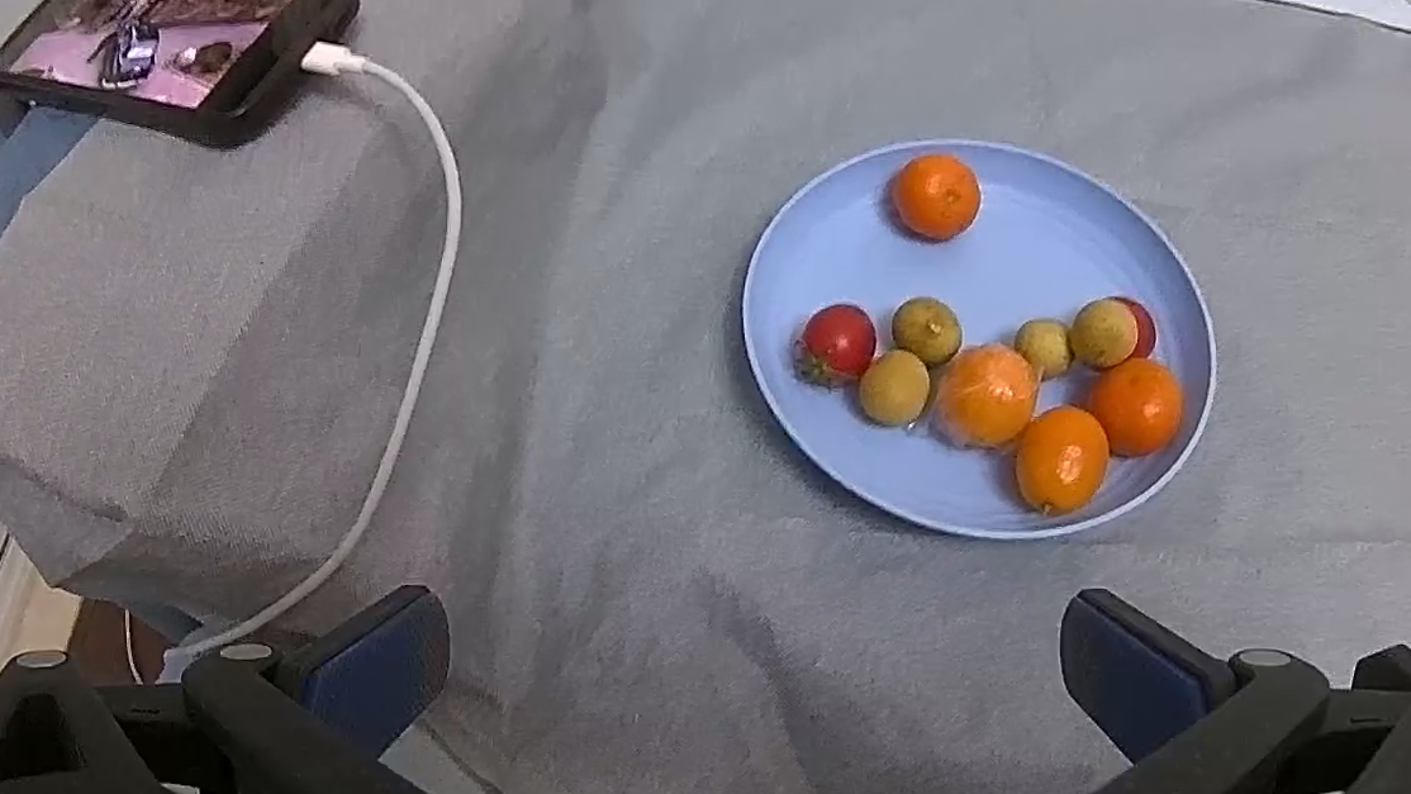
Should a claim that the orange at pixel (1058, 462) takes up less space than the blue plate at pixel (1051, 239) be corrected?
Answer:
no
Which of the blue plate at pixel (1051, 239) or the orange at pixel (1058, 462) would a compact lightbox less easily hold for photographing?
Answer:
the blue plate
With only rightward moves allowed in the camera's view, which of the black phone at pixel (186, 46) or the orange at pixel (1058, 462) should be moved to close the gap between them?
Answer:
the black phone
Which half of the frame is the better place to drop a tool that must not touch the orange at pixel (1058, 462), right or left?
Answer:
left
